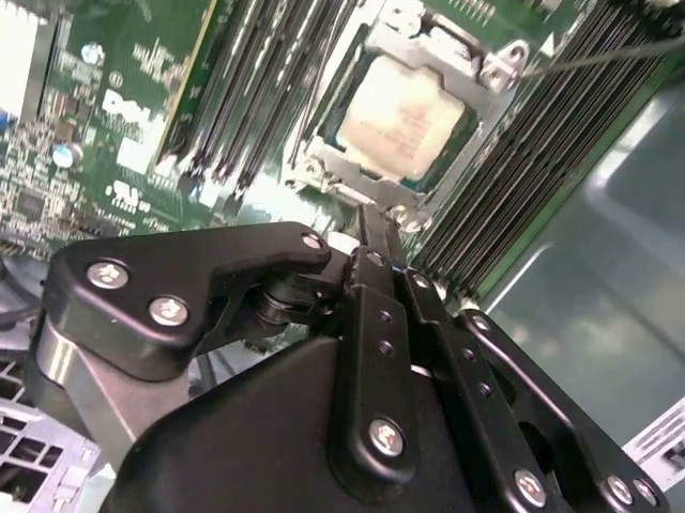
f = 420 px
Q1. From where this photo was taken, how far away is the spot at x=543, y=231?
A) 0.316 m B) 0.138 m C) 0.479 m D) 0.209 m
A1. D

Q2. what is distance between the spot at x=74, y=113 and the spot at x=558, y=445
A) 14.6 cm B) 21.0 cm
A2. B

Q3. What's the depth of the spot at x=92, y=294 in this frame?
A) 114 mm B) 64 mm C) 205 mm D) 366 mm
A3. B

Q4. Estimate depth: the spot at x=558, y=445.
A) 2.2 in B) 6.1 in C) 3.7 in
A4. C

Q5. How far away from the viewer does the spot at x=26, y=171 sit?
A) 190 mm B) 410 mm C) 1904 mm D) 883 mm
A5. A

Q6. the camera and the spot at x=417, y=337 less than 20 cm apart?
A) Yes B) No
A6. A

